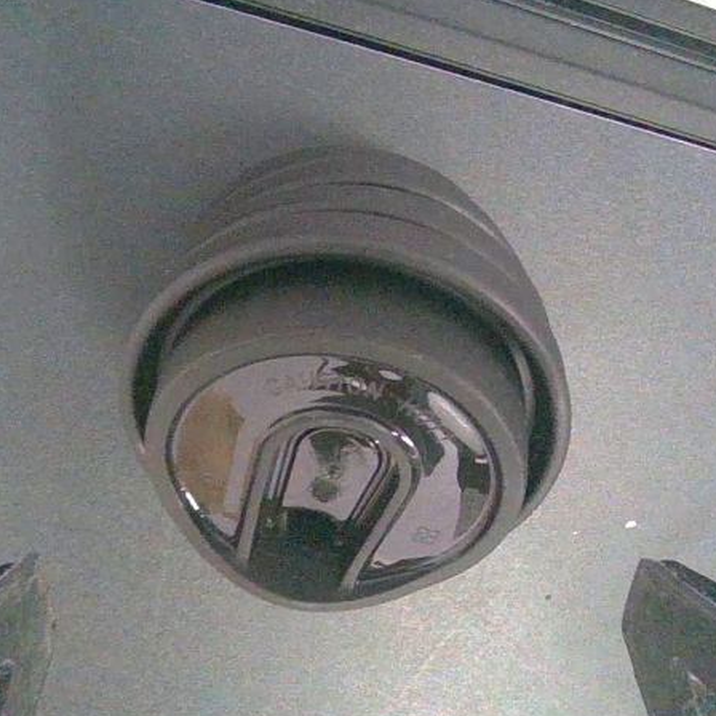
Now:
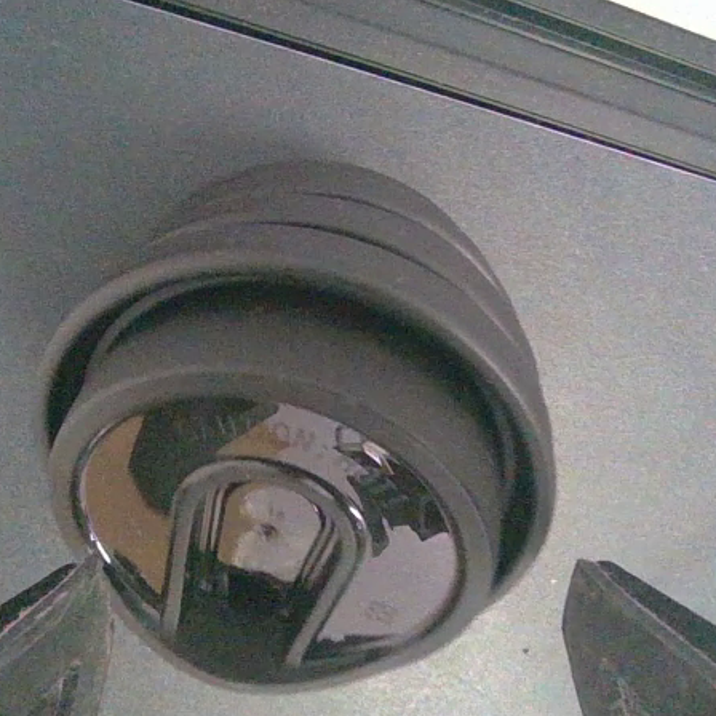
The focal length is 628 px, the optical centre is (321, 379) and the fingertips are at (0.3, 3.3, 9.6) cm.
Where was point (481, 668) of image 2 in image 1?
[507, 612]
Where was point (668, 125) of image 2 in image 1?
[692, 103]
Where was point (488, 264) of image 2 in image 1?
[506, 238]
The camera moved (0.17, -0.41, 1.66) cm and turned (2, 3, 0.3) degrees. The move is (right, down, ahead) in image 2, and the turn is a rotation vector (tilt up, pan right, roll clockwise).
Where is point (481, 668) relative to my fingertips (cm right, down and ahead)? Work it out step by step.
Match in image 1: (507, 612)
Lens distortion: small
Without the rotation = (507, 612) rotated by (-2, -3, -0.3) degrees = (475, 633)
Disparity in y = 633 - 668 = -35 px
Pixels from centre = 633 - 379 = 254 px
Depth = (focal length * move down - pixels from centre * move ahead) / disparity = (628 * (-0.41) - 254 * 1.66) / (-35) = (-257.48 - 421.64) / (-35) = -679.12 / (-35) = 19.4 cm
Right of the camera = (x - centre x) * depth / focal length = (481 - 321) * 19.4 / 628 = 4.9 cm
Down from the camera = (y - centre y) * depth / focal length = (668 - 379) * 19.4 / 628 = 8.9 cm
Offset = (right, down, depth) - fingertips = (4.9, 8.9, 19.4) - (0.3, 3.3, 9.6) = (4.6, 5.6, 9.8) cm
Would the fingertips close on that exact spot? no
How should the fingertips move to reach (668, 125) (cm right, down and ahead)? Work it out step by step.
Match in image 1: (692, 103)
Lens distortion: small
Without the rotation = (692, 103) rotated by (-2, -3, -0.3) degrees = (643, 134)
Disparity in x = 643 - 668 = -25 px
Pixels from centre = 643 - 321 = 322 px
Depth = (focal length * move right - pixels from centre * move ahead) / disparity = (628 * 0.17 - 322 * 1.66) / (-25) = (106.76 - 534.52) / (-25) = -427.76 / (-25) = 17.1 cm
Right of the camera: about 9.6 cm
Down from the camera: about -7.0 cm
Offset = (right, down, depth) - fingertips = (9.6, -7.0, 17.1) - (0.3, 3.3, 9.6) = (9.3, -10.3, 7.5) cm
Would the fingertips close on that exact spot? no
